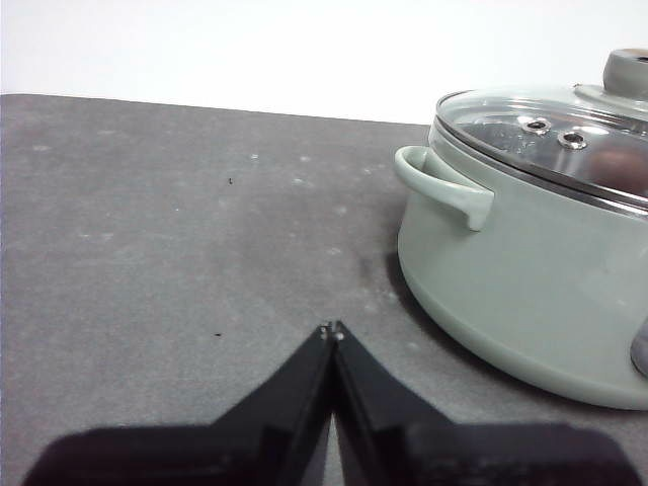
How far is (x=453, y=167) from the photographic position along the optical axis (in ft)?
0.905

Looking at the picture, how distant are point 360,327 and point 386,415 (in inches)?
9.83

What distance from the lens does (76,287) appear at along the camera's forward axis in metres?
0.328

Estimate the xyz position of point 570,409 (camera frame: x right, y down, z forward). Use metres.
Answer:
(0.148, 0.103, 0.285)

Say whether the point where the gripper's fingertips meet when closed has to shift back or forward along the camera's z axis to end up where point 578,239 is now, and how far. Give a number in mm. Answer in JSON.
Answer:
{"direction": "forward", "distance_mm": 95}

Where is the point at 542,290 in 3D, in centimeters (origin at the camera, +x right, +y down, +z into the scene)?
(11.2, 2.5, 24.6)

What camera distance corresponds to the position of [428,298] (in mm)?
312

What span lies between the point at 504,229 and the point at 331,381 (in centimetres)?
17.1

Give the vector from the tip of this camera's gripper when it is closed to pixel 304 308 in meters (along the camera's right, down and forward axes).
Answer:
(-0.020, 0.021, 0.206)

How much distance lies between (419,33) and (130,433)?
804 millimetres

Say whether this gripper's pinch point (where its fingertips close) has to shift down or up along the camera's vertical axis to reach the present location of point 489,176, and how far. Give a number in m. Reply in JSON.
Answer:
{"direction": "up", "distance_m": 0.064}

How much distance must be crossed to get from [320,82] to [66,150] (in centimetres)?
40.6

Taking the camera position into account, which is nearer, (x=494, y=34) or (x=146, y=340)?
(x=146, y=340)

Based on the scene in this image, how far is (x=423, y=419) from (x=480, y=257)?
0.202 m

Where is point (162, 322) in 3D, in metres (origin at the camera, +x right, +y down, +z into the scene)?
(-0.113, 0.053, 0.309)

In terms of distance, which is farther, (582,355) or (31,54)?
(31,54)

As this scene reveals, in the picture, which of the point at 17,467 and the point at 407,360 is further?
the point at 407,360

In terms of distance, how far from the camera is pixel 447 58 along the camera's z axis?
30.79 inches

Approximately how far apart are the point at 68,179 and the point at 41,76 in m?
0.315

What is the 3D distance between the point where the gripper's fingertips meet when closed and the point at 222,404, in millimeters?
154

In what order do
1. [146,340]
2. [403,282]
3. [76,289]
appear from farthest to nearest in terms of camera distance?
1. [403,282]
2. [76,289]
3. [146,340]

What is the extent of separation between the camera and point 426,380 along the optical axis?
293mm

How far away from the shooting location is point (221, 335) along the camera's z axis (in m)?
0.304

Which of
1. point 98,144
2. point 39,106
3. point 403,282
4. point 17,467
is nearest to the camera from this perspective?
point 17,467

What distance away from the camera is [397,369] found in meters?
0.298

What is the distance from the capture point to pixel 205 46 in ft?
2.285

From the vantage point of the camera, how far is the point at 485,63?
79.7 centimetres
